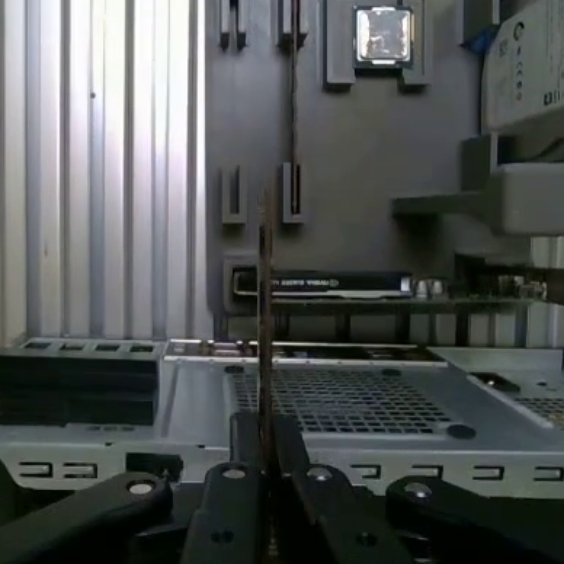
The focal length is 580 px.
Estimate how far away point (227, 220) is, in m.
0.334
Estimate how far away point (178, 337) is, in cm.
36.5
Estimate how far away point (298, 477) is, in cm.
11.4
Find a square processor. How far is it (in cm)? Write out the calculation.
Location: (383, 28)
Opposite edges: (383, 6), (383, 66)
Size in the image = 66 − 6 = 60 px
Real size ≈ 3.5 cm
Depth = focal length × real size ÷ size in the image = 580 × 3.5 ÷ 60 = 33.8 cm
